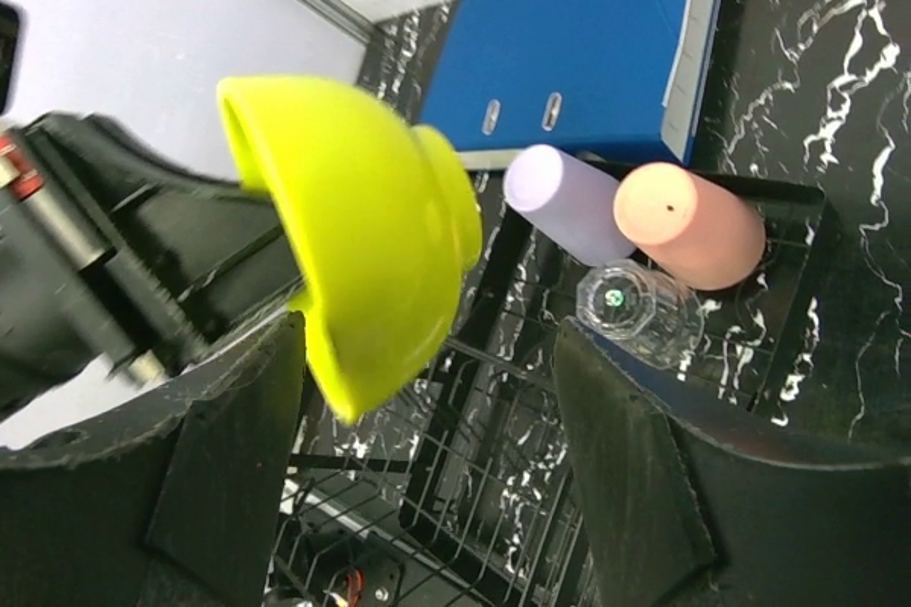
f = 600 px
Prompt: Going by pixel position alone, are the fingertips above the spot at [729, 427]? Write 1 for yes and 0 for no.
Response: 1

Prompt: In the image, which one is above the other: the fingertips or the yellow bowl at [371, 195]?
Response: The yellow bowl at [371, 195]

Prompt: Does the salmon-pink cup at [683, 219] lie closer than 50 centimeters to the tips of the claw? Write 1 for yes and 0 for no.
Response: 1

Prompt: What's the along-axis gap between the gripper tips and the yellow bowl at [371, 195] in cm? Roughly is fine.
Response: 2 centimeters

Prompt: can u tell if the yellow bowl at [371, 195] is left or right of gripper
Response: Left

